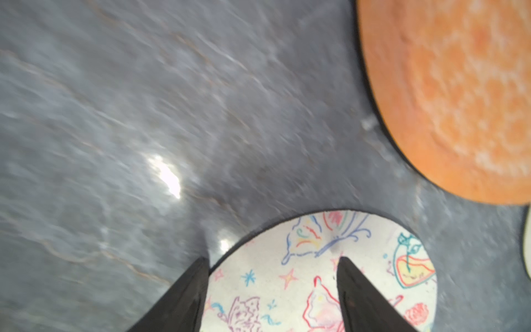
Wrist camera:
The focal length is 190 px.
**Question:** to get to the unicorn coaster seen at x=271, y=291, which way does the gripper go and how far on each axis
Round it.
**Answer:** Looks like 0 centimeters to the right, 2 centimeters down and 0 centimeters back.

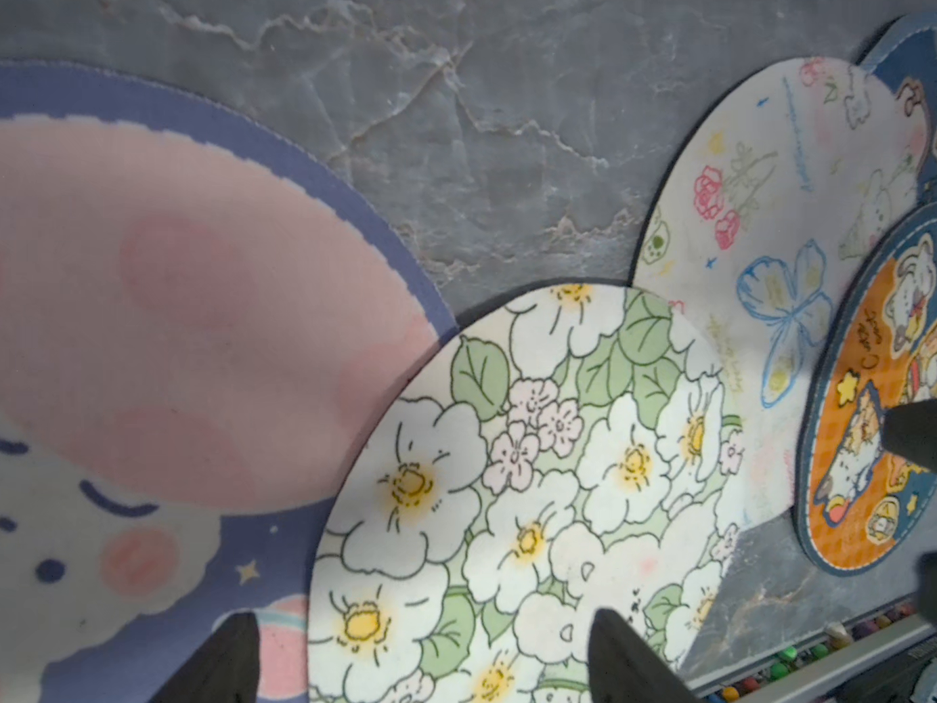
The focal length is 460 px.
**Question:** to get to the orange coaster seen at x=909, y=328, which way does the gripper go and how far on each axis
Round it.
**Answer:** Looks like 24 centimeters to the right, 1 centimeter up and 14 centimeters forward.

